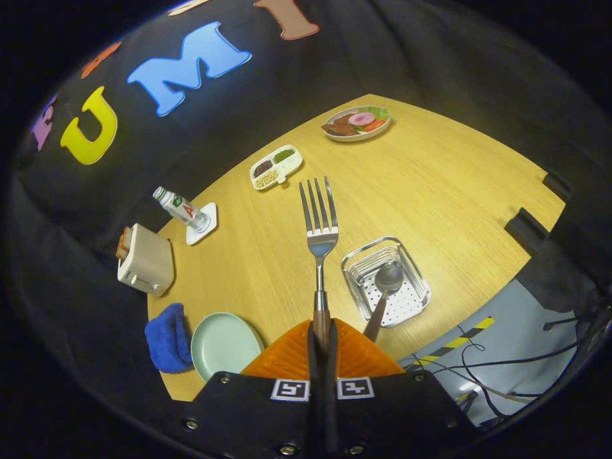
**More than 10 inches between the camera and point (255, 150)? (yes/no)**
Yes.

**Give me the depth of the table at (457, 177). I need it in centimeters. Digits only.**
33.4

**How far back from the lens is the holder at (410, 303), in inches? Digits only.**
10.2

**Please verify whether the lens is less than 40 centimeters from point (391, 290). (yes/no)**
Yes.

